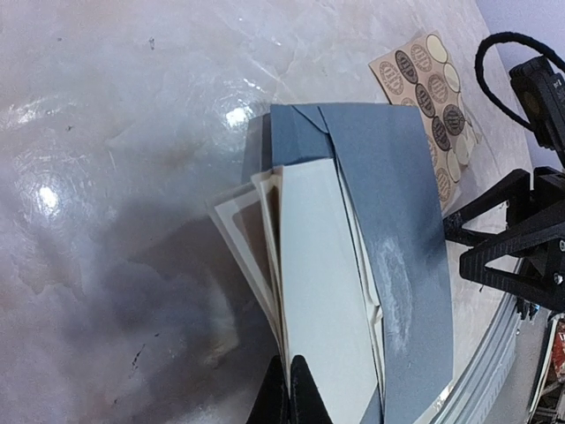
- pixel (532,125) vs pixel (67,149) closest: Pixel (67,149).
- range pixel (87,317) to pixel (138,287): 2.1 centimetres.
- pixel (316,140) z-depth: 14.1 centimetres.
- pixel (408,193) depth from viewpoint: 17.6 centimetres.
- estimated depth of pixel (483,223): 25.6 centimetres.
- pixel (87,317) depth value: 8.5 centimetres.
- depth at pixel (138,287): 9.6 centimetres.
